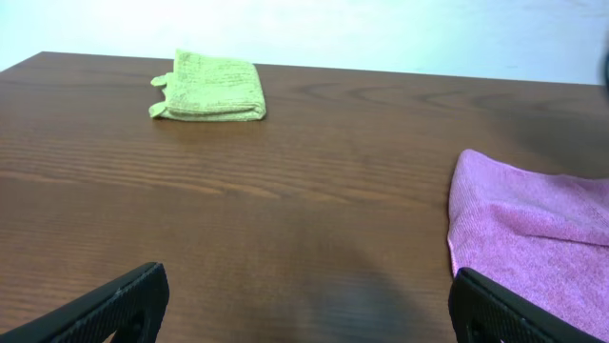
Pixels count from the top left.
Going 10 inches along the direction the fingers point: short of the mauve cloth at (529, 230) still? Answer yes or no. No
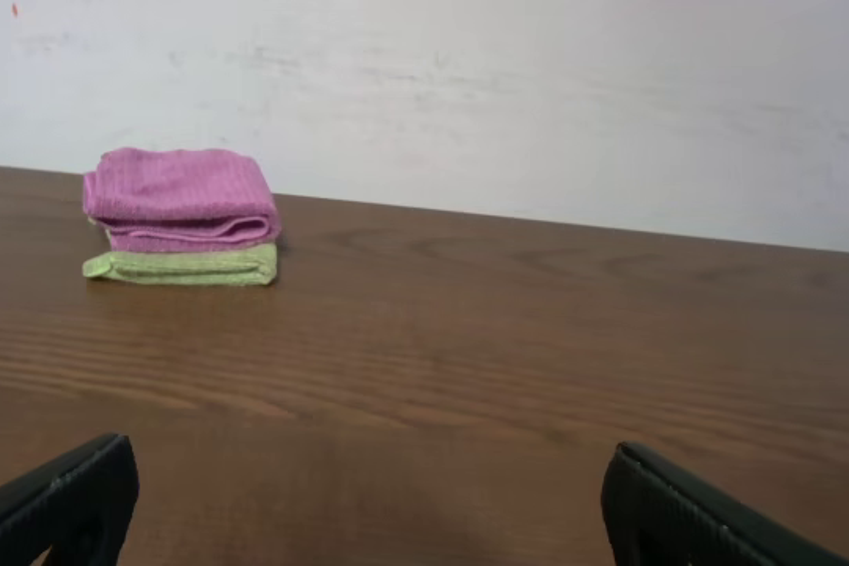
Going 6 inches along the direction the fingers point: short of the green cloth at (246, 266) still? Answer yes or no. Yes
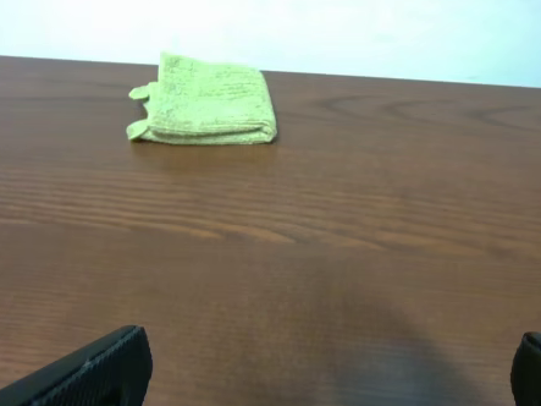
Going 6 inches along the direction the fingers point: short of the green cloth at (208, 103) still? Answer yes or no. Yes
